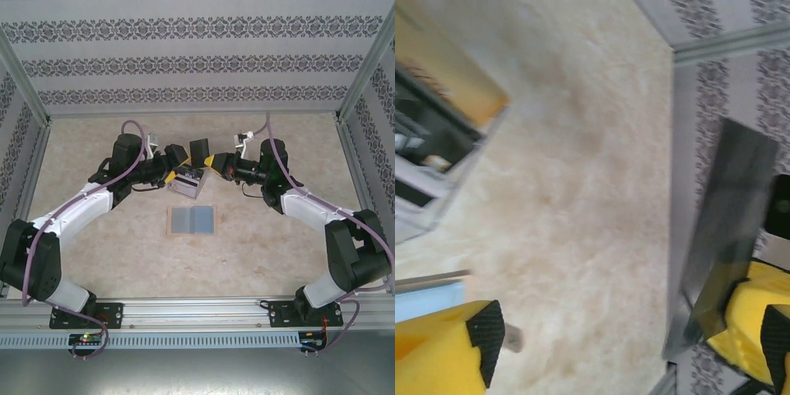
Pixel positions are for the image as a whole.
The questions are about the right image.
The gap between the jaw tips and the dark card at 727,222 is about 5.0cm.
Depth aside, aligning with the card holder at 422,141 needs a move of 12.8cm to the left and 1.9cm up.
The remaining forward travel before the fingers are even with the card holder at 422,141 is 12.1cm.
